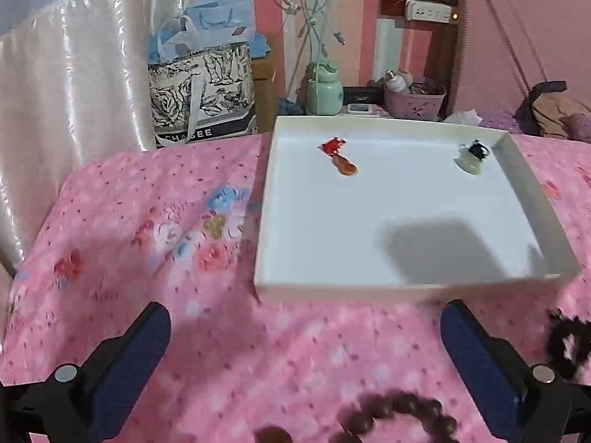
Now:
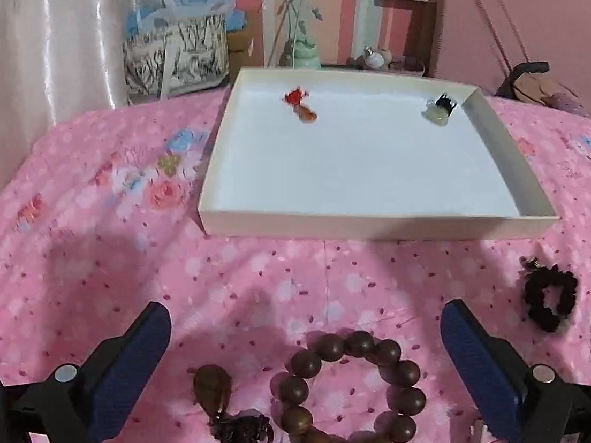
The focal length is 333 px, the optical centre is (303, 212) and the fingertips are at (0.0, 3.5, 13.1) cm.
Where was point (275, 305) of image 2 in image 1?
[329, 370]
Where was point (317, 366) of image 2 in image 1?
[370, 424]
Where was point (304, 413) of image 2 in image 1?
out of view
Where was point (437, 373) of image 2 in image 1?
[471, 424]
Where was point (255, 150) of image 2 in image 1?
[298, 208]
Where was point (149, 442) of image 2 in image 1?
out of view
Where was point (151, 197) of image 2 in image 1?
[200, 261]
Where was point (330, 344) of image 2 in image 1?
[381, 405]
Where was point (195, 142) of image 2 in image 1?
[238, 200]
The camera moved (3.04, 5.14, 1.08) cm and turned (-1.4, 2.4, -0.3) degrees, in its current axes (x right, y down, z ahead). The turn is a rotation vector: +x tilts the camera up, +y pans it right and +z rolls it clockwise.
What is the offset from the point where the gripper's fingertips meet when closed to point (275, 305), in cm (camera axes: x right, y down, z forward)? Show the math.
Match in image 1: (329, 370)
Lens distortion: too large to triangulate
Depth by eye: about 23.3 cm
Right of the camera: about -2.0 cm
Down from the camera: about 6.7 cm
From the fingertips = (right, down, depth) - fingertips = (-2.0, 6.7, 23.3) - (0.0, 3.5, 13.1) = (-2.0, 3.2, 10.2) cm
Is that point where the fingertips would close? no
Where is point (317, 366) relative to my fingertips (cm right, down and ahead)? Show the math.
Match in image 1: (370, 424)
Lens distortion: too large to triangulate
Depth by eye: about 19.4 cm
Right of the camera: about 0.9 cm
Down from the camera: about 9.8 cm
From the fingertips = (right, down, depth) - fingertips = (0.9, 9.8, 19.4) - (0.0, 3.5, 13.1) = (0.9, 6.3, 6.3) cm
Is that point where the fingertips would close? no
